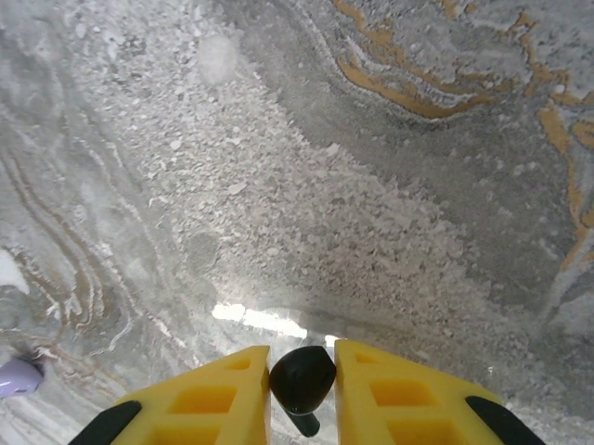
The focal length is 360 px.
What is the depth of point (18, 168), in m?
0.131
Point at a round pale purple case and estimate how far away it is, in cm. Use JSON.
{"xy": [21, 377], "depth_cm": 14.8}
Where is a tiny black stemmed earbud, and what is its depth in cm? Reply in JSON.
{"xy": [302, 377], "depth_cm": 8.5}
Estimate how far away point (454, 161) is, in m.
0.082
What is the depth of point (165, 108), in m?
0.104
